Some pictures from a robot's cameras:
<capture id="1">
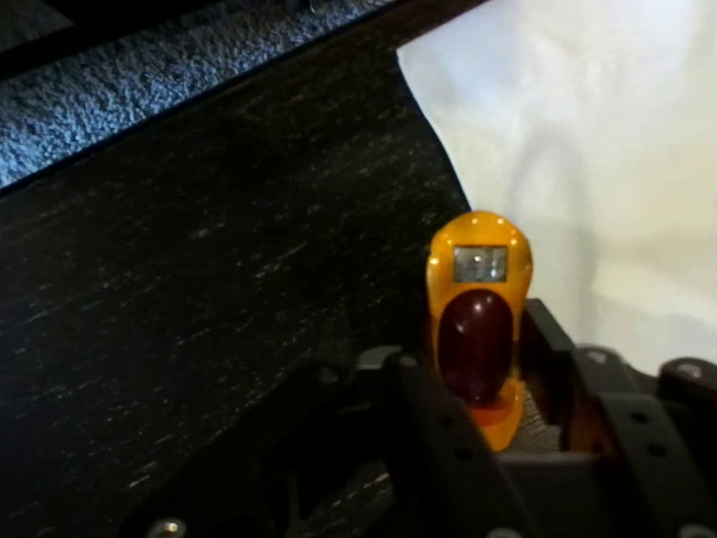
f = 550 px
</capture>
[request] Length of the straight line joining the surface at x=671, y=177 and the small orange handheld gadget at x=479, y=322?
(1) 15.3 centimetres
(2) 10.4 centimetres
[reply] 2
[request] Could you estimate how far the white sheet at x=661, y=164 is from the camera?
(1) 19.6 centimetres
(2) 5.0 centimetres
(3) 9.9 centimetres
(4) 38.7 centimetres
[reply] 1
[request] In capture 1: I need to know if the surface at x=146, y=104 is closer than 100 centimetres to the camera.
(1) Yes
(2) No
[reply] 1
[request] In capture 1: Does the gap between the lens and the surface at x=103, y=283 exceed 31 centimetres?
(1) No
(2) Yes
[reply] 1
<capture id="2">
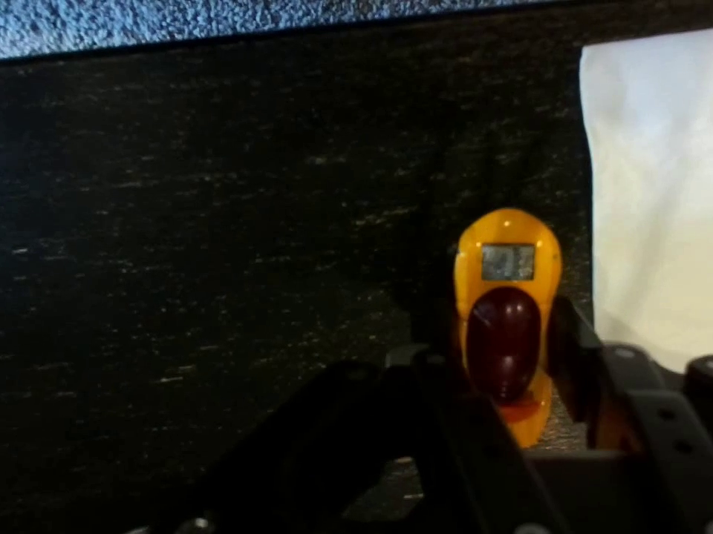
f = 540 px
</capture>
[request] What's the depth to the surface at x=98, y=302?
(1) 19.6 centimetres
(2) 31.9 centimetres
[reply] 1
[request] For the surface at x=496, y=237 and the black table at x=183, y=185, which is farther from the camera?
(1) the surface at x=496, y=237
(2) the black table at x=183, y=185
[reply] 2
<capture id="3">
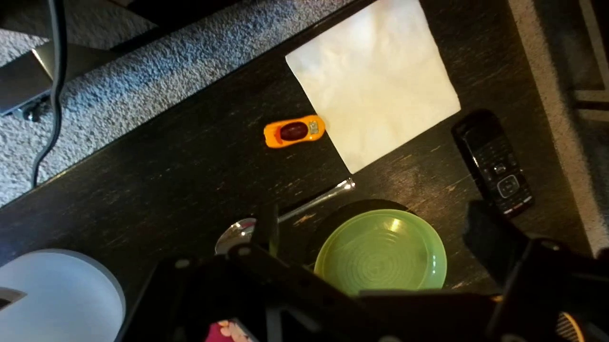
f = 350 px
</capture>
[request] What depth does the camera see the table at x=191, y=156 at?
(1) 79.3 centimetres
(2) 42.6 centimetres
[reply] 2
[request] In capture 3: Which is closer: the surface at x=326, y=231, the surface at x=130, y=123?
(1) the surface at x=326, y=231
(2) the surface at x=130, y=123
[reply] 1
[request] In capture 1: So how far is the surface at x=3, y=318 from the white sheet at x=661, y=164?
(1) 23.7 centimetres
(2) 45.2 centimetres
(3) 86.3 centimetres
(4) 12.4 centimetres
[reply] 1
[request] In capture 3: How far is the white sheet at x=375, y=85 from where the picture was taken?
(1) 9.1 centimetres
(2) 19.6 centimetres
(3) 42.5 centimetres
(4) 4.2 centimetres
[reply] 3
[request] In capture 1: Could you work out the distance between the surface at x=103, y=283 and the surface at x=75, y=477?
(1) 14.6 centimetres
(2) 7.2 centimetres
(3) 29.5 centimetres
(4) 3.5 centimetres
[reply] 2
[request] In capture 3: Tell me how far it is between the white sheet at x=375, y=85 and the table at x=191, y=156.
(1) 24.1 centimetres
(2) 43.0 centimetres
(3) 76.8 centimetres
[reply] 1
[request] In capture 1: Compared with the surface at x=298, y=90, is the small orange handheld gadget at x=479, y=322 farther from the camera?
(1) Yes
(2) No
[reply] 2
